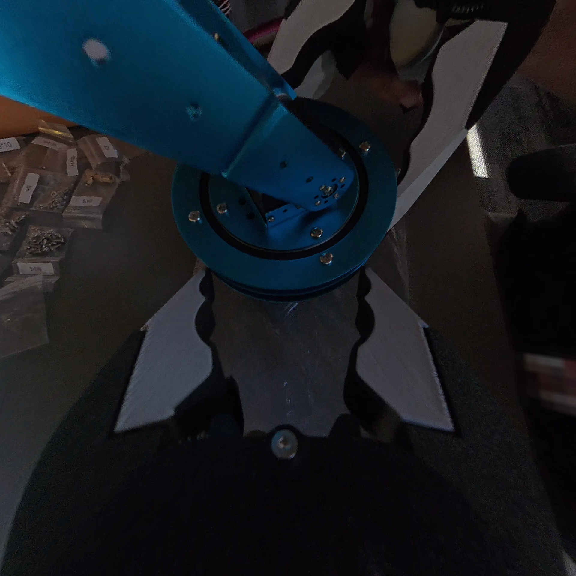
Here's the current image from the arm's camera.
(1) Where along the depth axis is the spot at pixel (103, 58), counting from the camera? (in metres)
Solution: 0.046m.
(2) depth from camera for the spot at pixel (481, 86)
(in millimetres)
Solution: 112mm.
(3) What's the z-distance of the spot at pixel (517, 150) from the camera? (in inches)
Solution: 46.3in.
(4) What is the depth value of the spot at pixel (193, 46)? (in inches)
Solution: 2.0in.
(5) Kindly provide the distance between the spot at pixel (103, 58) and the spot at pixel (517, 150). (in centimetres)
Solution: 172.8cm.
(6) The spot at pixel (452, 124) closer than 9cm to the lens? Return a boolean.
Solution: False
